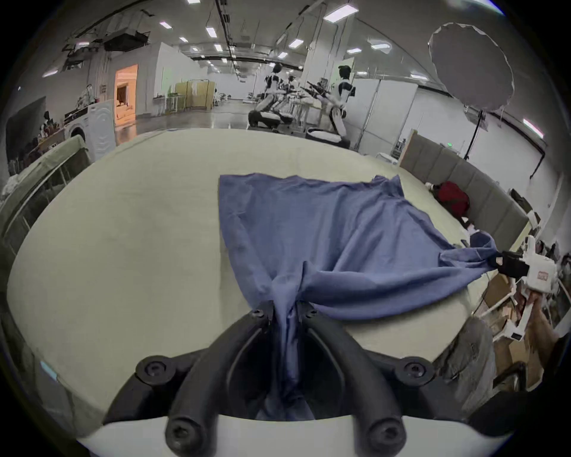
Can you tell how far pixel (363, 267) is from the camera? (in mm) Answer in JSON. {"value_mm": 240}
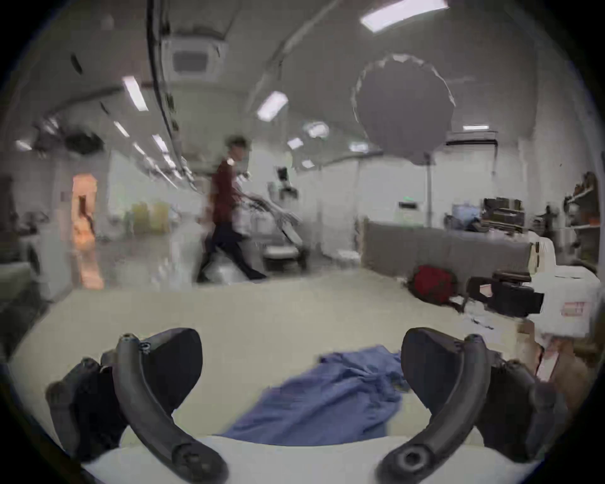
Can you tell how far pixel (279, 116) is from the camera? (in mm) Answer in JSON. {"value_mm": 5358}
